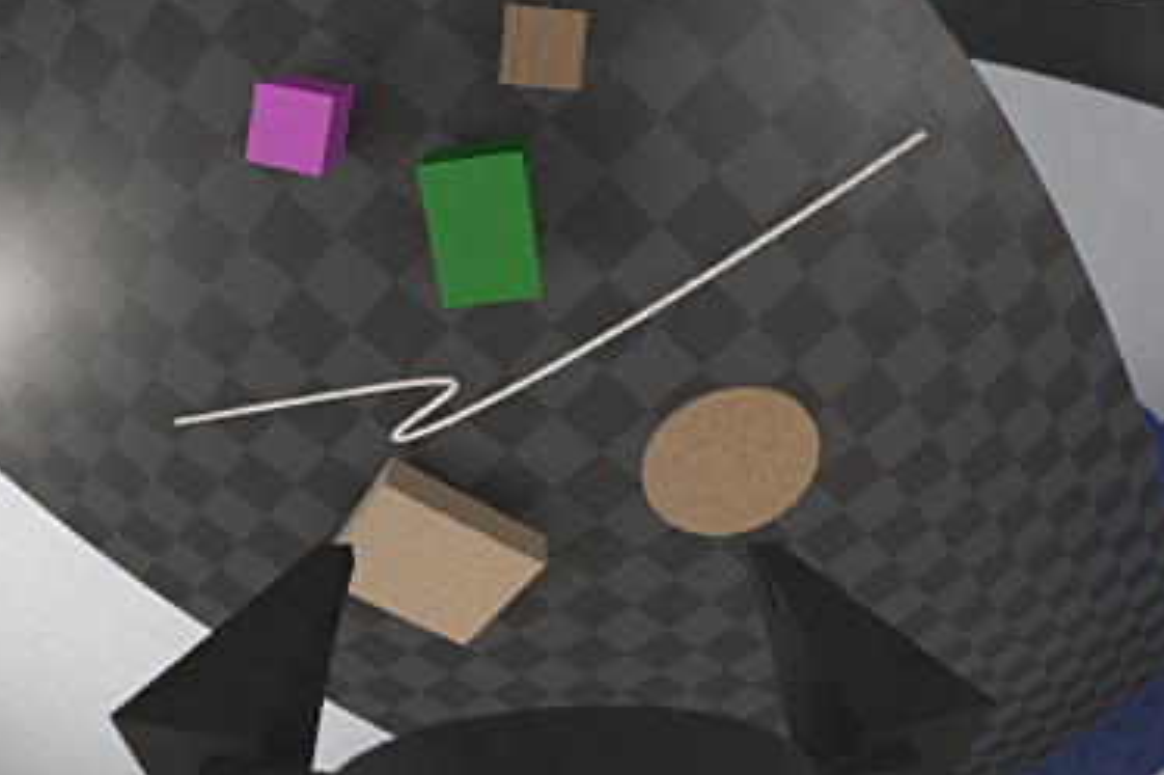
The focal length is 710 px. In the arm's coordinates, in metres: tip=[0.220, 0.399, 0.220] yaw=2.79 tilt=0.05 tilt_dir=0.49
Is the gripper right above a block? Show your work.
Block: at (480, 222)
Where the gripper would land: (548, 266)
Gap right in the image ≈ -0.028 m
Gap up in the image ≈ 0.031 m
Image right, in the arm's axes = (cos(yaw), sin(yaw)) = (cos(2.79), sin(2.79)) = (-0.939, 0.344)
Image up, in the arm's axes = (-sin(yaw), cos(yaw)) = (-0.344, -0.939)
Move = gap right · image right + gap up · image up = -0.028 · (-0.939, 0.344) + 0.031 · (-0.344, -0.939) = (0.016, -0.039) m
Goal = tip + move = (0.220, 0.399) + (0.016, -0.039) = (0.236, 0.360) m
Length of the move = √(0.016² + (-0.039)²) = 0.042 m
Lined up (within 0.02 m)? 0.042 ≥ 0.02, so no
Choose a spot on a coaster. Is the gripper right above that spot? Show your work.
Coaster: at (729, 459)
Where the gripper would land: (548, 266)
Gap right in the image ≈ 0.103 m
Gap up in the image ≈ -0.107 m
Image right, in the arm's axes = (cos(yaw), sin(yaw)) = (cos(2.79), sin(2.79)) = (-0.939, 0.344)
Image up, in the arm's axes = (-sin(yaw), cos(yaw)) = (-0.344, -0.939)
Move = gap right · image right + gap up · image up = 0.103 · (-0.939, 0.344) + (-0.107) · (-0.344, -0.939) = (-0.060, 0.136) m
Goal = tip + move = (0.220, 0.399) + (-0.060, 0.136) = (0.160, 0.535) m
Length of the move = √((-0.060)² + 0.136²) = 0.149 m
Lined up (within 0.02 m)? 0.149 ≥ 0.02, so no
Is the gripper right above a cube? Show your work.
Cube: at (543, 48)
Where the gripper would land: (548, 266)
Gap right in the image ≈ -0.004 m
Gap up in the image ≈ 0.103 m
Image right, in the arm's axes = (cos(yaw), sin(yaw)) = (cos(2.79), sin(2.79)) = (-0.939, 0.344)
Image up, in the arm's axes = (-sin(yaw), cos(yaw)) = (-0.344, -0.939)
Move = gap right · image right + gap up · image up = -0.004 · (-0.939, 0.344) + 0.103 · (-0.344, -0.939) = (-0.032, -0.098) m
Goal = tip + move = (0.220, 0.399) + (-0.032, -0.098) = (0.188, 0.301) m
Length of the move = √((-0.032)² + (-0.098)²) = 0.103 m
Lined up (within 0.02 m)? 0.103 ≥ 0.02, so no
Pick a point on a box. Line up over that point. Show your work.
Box: at (437, 552)
Where the gripper would land: (548, 266)
Gap right in the image ≈ -0.057 m
Gap up in the image ≈ -0.161 m
Image right, in the arm's axes = (cos(yaw), sin(yaw)) = (cos(2.79), sin(2.79)) = (-0.939, 0.344)
Image up, in the arm's axes = (-sin(yaw), cos(yaw)) = (-0.344, -0.939)
Move = gap right · image right + gap up · image up = -0.057 · (-0.939, 0.344) + (-0.161) · (-0.344, -0.939) = (0.109, 0.132) m
Goal = tip + move = (0.220, 0.399) + (0.109, 0.132) = (0.329, 0.531) m
Length of the move = √(0.109² + 0.132²) = 0.171 m
Lined up before the move (within 0.02 m)? 0.171 ≥ 0.02, so no
